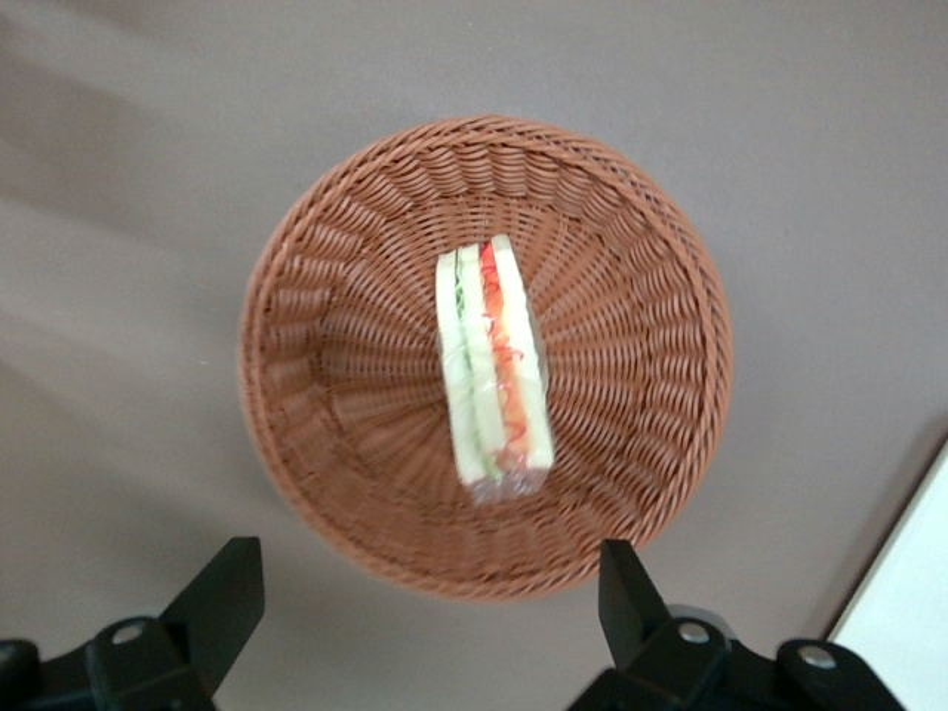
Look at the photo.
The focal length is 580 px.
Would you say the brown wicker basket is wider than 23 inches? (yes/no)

no

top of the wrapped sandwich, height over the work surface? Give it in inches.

It reaches 5.0 inches.

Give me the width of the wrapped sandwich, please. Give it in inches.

Close to 2.1 inches.

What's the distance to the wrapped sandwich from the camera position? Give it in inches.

Looks like 11.5 inches.

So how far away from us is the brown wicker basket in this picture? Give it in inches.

15.4 inches.

